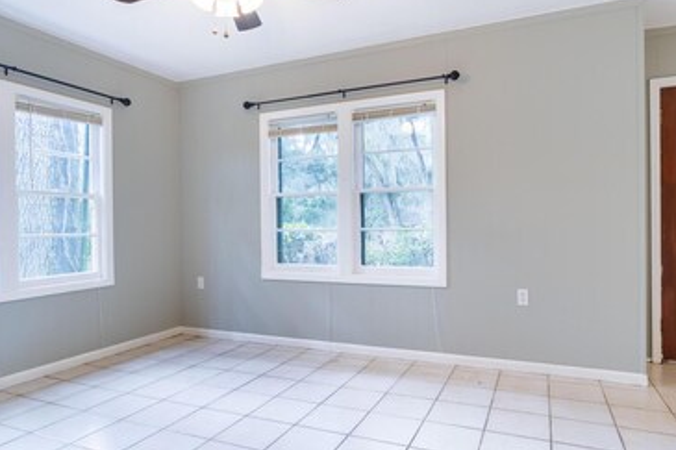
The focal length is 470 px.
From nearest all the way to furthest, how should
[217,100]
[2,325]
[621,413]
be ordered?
[621,413] < [2,325] < [217,100]

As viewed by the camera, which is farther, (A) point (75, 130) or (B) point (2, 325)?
(A) point (75, 130)

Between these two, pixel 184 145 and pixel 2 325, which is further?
pixel 184 145

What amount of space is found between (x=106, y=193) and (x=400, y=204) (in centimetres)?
246

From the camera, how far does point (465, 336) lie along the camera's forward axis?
11.9ft

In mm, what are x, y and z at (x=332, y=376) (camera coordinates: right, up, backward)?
(-41, -1096, -3434)

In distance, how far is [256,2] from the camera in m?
2.34

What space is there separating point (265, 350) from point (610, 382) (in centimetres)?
263

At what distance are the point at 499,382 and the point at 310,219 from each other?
6.62 ft

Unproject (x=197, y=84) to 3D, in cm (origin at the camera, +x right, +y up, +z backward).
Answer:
(-138, 139, -466)

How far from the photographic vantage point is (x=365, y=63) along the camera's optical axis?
12.9 feet

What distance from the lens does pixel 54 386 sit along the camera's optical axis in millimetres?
3262

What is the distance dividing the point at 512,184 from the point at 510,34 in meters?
1.09

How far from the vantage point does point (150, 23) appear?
11.1ft

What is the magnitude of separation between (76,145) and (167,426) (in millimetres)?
2452

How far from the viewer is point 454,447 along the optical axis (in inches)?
93.3

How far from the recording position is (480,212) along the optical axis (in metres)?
3.56

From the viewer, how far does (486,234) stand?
140 inches

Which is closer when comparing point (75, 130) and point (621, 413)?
point (621, 413)

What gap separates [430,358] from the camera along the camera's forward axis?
3731 millimetres

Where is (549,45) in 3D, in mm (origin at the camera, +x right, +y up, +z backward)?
(1489, 1269, -3345)

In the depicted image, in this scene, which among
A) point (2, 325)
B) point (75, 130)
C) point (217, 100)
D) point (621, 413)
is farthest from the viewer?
point (217, 100)

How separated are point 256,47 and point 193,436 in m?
2.92
